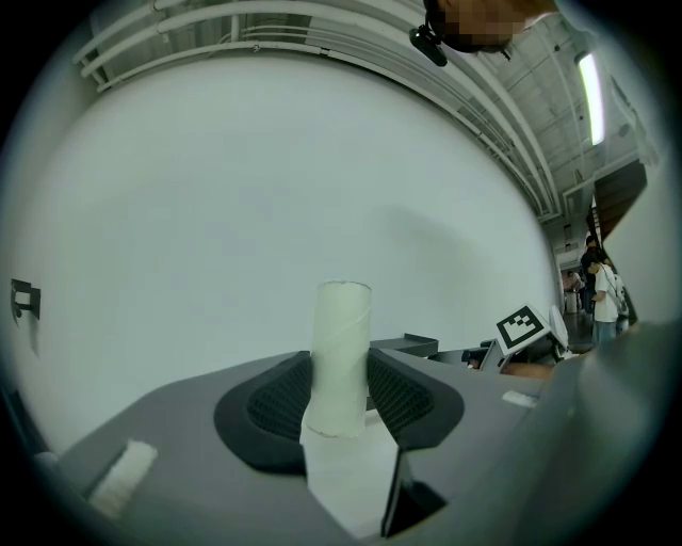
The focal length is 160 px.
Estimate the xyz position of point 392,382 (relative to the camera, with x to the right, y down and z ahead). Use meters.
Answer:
(0.030, 0.064, 0.079)

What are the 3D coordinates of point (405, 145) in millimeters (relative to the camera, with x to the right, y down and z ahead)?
(220, -429, 444)

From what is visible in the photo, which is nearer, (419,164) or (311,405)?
(311,405)

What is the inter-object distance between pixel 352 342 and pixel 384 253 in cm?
24.7

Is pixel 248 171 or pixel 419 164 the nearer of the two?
pixel 248 171

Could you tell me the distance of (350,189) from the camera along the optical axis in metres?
0.328

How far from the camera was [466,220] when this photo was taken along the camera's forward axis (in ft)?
1.523

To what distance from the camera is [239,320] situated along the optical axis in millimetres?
219

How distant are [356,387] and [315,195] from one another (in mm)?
313

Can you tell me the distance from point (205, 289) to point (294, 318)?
6.01 inches

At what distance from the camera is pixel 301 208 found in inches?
11.19

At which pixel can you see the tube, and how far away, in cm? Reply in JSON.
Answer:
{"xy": [338, 358], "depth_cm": 10.3}

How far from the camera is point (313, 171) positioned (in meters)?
0.309

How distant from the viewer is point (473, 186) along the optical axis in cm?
56.3

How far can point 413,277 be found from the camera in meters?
0.337

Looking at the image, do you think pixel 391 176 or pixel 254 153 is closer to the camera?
pixel 254 153

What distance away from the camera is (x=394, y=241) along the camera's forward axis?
33.8cm

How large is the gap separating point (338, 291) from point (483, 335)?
57.7cm
